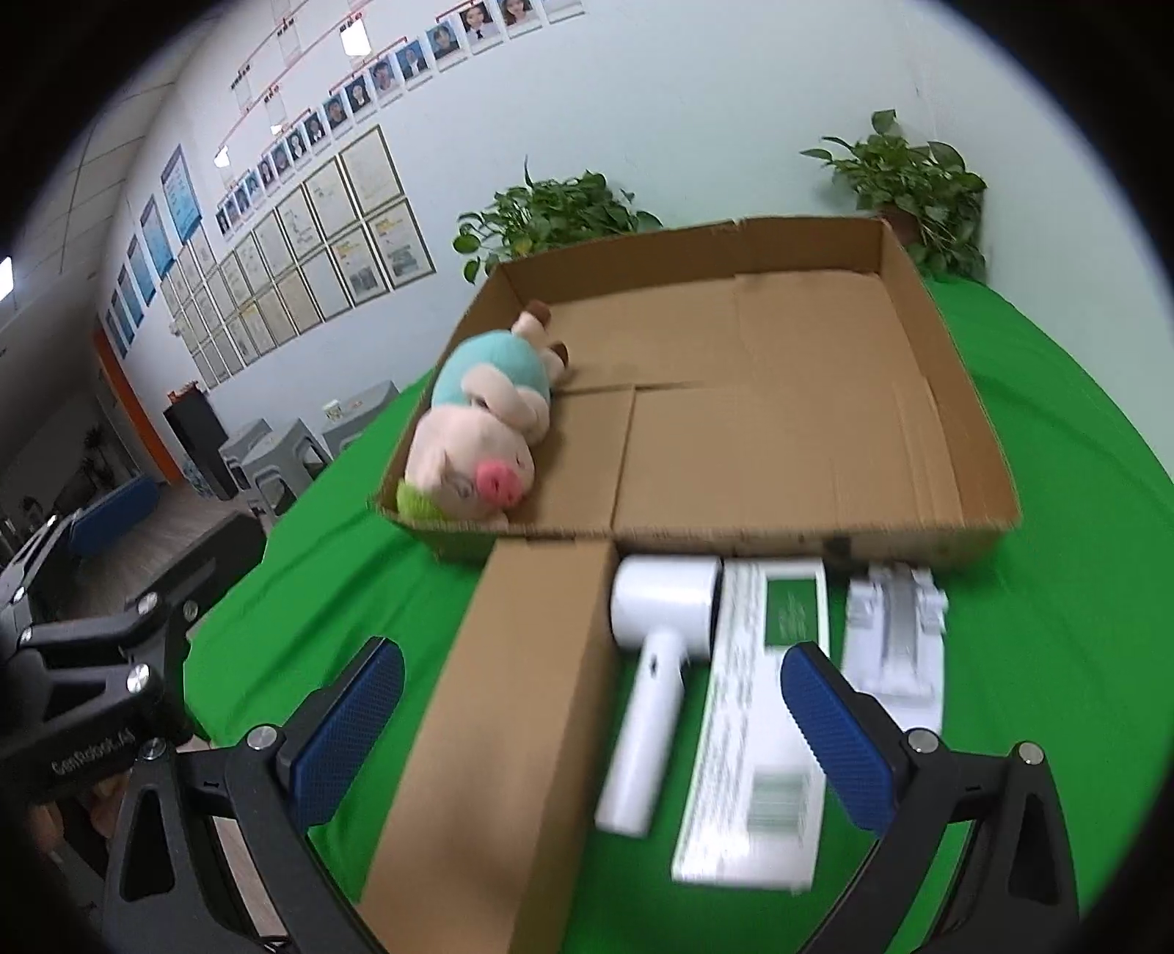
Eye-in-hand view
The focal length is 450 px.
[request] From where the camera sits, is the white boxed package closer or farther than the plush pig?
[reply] Closer.
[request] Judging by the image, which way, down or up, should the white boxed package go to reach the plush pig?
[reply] Up.
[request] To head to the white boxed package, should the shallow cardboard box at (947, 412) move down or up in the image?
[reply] Down.
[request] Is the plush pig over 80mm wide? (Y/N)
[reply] Y.
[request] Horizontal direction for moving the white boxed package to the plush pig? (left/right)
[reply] Left.
